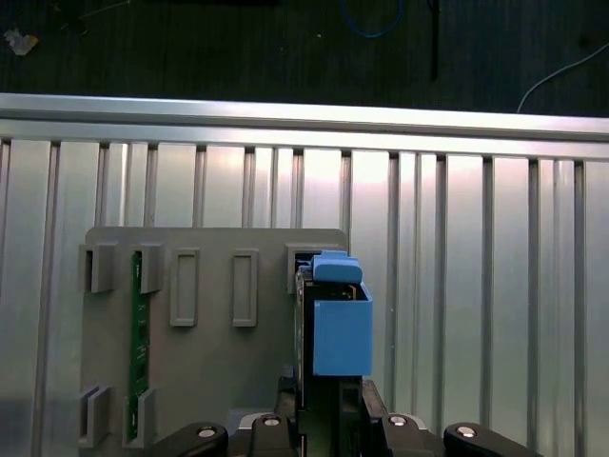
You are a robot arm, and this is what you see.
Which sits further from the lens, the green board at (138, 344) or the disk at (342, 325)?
green board
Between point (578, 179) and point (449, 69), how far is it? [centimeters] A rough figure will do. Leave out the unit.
100
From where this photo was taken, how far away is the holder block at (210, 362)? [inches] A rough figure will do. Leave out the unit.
11
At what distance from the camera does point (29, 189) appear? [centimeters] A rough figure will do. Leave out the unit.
30
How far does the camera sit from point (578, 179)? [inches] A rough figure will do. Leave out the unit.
13
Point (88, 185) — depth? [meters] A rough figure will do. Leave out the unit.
0.30
